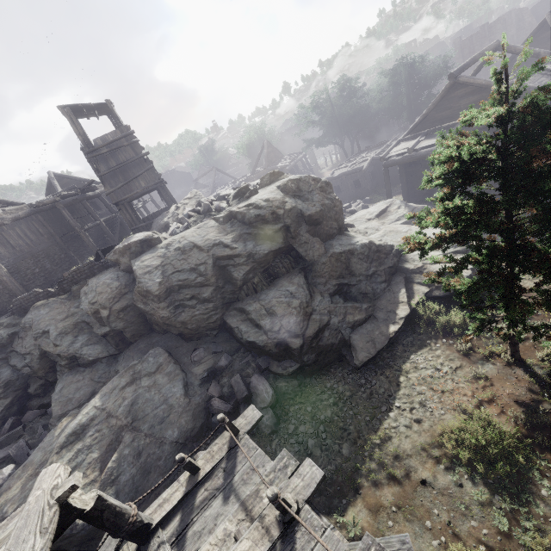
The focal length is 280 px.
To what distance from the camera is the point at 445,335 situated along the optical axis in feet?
33.6

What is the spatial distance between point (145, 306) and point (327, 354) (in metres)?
8.04

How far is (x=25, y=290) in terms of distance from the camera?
1789 centimetres

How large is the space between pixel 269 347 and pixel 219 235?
5319mm

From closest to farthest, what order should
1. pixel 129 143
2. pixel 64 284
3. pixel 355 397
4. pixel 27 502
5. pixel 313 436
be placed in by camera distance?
1. pixel 27 502
2. pixel 313 436
3. pixel 355 397
4. pixel 64 284
5. pixel 129 143

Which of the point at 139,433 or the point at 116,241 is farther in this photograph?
the point at 116,241

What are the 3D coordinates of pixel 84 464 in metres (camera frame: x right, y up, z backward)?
(-5.87, -5.81, -8.48)

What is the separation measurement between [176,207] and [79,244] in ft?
36.5

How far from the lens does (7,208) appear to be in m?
19.3

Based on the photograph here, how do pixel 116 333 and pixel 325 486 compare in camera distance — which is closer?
pixel 325 486

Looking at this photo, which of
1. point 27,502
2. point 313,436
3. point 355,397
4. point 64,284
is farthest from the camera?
point 64,284

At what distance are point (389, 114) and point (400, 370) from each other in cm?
3843

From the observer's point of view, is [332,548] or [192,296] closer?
[332,548]

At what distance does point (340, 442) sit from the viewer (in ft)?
27.1

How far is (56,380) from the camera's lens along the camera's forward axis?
14.7m

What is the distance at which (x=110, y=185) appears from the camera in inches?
733

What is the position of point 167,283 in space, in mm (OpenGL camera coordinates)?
(-4553, -345, -11609)

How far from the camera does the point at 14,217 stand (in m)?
19.1

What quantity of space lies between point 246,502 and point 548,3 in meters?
94.9

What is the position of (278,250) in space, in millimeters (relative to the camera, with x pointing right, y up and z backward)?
(134, 1094, -12289)

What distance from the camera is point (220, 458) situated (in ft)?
21.0

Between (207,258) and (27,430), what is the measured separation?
11.7 meters

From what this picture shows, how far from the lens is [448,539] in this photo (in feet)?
18.6
